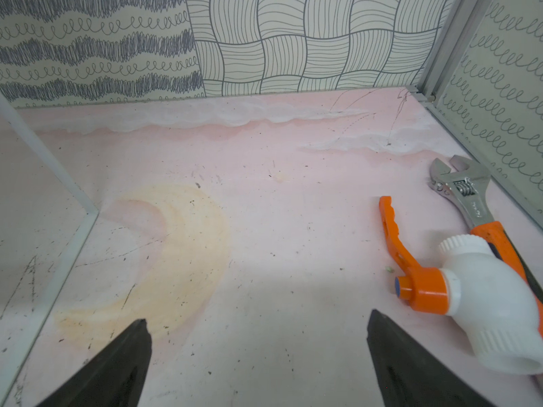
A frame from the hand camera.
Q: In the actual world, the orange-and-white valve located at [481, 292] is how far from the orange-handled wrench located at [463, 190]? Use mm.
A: It's about 120mm.
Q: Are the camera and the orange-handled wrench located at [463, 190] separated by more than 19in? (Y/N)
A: N
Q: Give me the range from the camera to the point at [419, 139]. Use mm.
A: Its depth is about 297mm.
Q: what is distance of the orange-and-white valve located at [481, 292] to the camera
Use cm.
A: The depth is 14.5cm.
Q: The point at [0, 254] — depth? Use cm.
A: Depth: 19.2cm.
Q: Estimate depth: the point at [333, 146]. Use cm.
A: Around 28.8cm.
